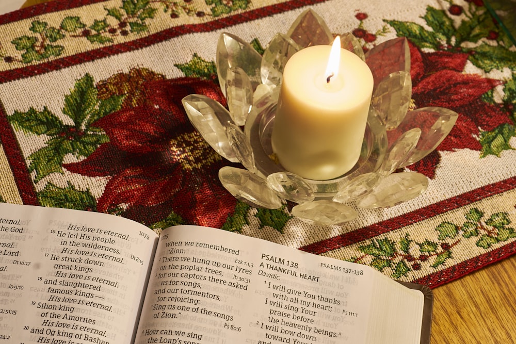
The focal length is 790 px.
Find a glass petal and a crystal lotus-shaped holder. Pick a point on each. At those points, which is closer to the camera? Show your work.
Glass petal: pixel (394, 190), depth ≈ 41.8 cm
Crystal lotus-shaped holder: pixel (259, 115), depth ≈ 46.0 cm
Depths: 41.8 < 46.0
Closer: glass petal
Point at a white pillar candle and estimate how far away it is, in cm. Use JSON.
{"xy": [322, 112], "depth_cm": 40.4}
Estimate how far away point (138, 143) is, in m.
0.475
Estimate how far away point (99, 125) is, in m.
0.480
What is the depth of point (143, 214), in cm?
45.2
